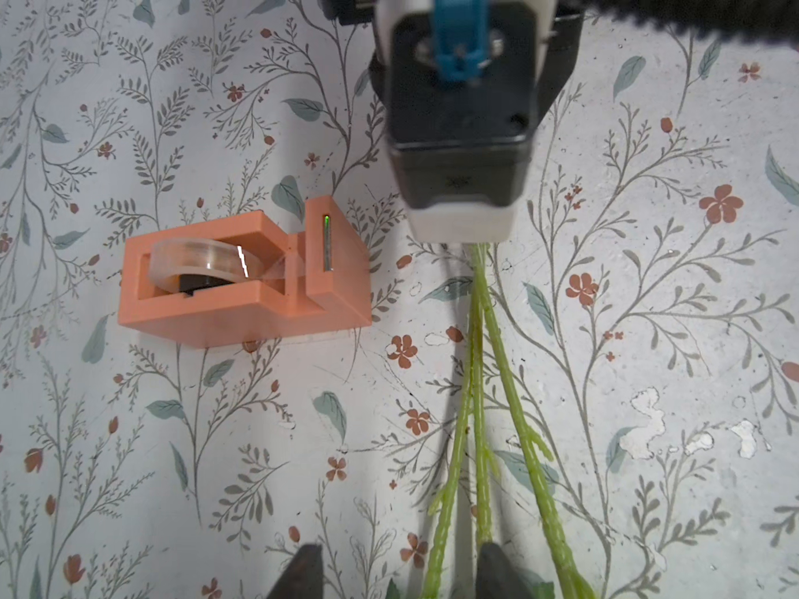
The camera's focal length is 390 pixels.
1. Suppose the orange dispenser is rotated so it points at the tape roll. Does it then point left or right in the camera's view?
Left.
2. With x counting up from the image's left edge, would assigning the orange dispenser's x to the tape roll by mistake give an x that is too small or too large?
Too large.
